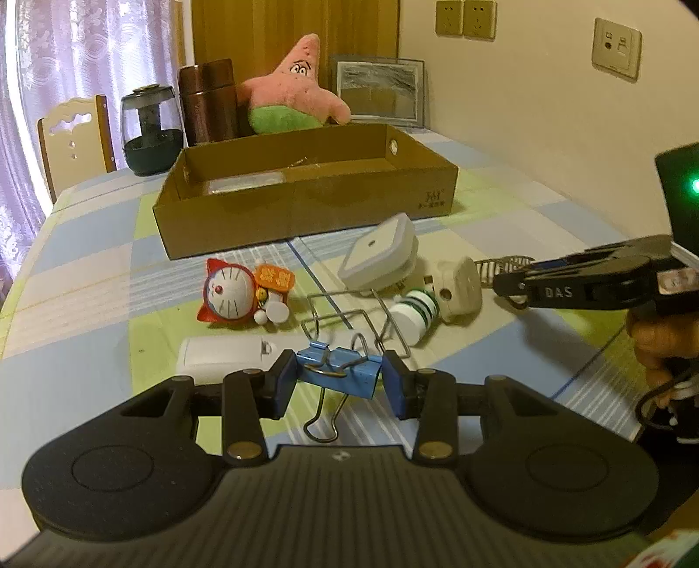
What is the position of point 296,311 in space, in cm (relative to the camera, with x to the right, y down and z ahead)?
(-3.6, 2.7, 26.3)

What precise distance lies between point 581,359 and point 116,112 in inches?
65.99

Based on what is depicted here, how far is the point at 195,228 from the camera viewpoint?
0.298 metres

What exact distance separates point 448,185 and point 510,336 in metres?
0.196

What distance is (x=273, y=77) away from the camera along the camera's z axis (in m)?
0.544

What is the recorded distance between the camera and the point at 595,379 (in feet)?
0.633

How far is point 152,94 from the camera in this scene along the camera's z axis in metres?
0.438

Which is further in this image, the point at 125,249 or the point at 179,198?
the point at 179,198

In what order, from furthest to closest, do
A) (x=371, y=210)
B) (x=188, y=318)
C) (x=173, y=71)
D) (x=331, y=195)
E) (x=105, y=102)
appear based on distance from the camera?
(x=173, y=71)
(x=105, y=102)
(x=371, y=210)
(x=331, y=195)
(x=188, y=318)

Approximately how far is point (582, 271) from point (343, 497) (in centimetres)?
17.6

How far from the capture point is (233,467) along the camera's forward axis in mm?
55

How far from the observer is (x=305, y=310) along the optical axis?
26.4 cm

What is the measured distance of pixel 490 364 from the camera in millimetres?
216

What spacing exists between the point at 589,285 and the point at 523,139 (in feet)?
1.599

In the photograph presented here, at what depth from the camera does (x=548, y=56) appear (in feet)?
1.210

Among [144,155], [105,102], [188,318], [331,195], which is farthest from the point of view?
[105,102]

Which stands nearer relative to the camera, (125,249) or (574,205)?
(125,249)

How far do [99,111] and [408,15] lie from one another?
1047 mm

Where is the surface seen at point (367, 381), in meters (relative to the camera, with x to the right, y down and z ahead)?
(0.012, 0.046, 0.139)

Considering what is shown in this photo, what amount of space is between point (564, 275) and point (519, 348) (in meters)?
0.091

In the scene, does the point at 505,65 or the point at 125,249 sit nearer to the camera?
the point at 125,249

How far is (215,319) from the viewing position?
0.778ft

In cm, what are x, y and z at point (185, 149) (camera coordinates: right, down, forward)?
(-23.5, -19.4, 42.6)
